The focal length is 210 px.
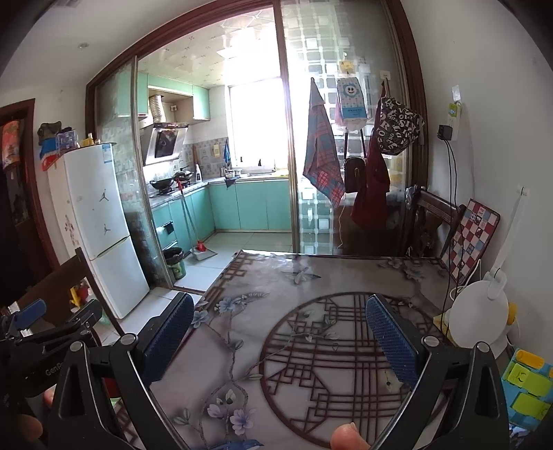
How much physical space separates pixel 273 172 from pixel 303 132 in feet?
5.99

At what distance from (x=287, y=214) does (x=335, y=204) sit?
1.66 metres

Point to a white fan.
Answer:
(480, 312)

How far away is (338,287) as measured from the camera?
0.59m

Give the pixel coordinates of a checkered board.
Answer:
(472,239)

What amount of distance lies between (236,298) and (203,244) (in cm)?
229.3

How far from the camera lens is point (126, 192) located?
61.70 inches

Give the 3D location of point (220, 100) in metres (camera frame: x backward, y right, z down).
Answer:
(-2.836, -0.906, -2.111)

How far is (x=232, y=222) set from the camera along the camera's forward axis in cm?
300.2

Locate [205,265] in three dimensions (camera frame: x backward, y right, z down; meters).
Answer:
(-2.228, -0.786, 0.348)

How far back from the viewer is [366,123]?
3.097ft

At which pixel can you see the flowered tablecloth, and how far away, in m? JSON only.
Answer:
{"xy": [311, 277], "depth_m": 0.656}

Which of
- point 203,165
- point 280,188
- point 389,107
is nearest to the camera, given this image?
point 389,107

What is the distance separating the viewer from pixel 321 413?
0.26 meters

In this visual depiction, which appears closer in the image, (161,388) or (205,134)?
(161,388)

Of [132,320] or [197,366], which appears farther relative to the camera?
[132,320]

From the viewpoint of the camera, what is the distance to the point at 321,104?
37.17 inches

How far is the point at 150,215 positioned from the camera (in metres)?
1.60

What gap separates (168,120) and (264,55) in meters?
1.63

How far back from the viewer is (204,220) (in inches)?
109.98
